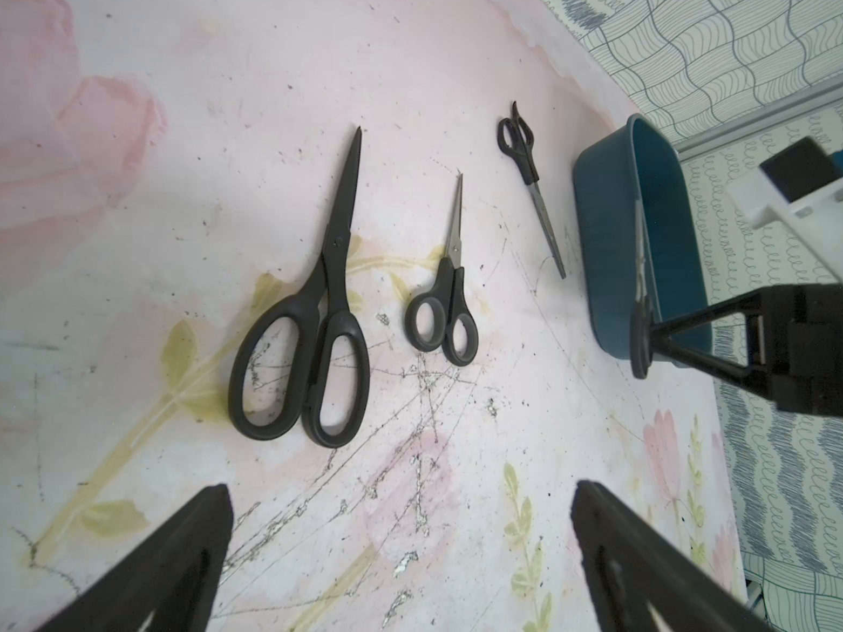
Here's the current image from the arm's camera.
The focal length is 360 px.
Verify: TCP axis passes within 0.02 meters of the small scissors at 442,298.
no
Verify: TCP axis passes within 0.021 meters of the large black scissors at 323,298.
no
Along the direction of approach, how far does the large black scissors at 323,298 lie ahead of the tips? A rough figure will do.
Around 4 inches to go.
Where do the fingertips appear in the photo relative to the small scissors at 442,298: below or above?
The fingertips appear below the small scissors at 442,298 in the photo.
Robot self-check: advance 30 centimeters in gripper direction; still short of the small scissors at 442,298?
no
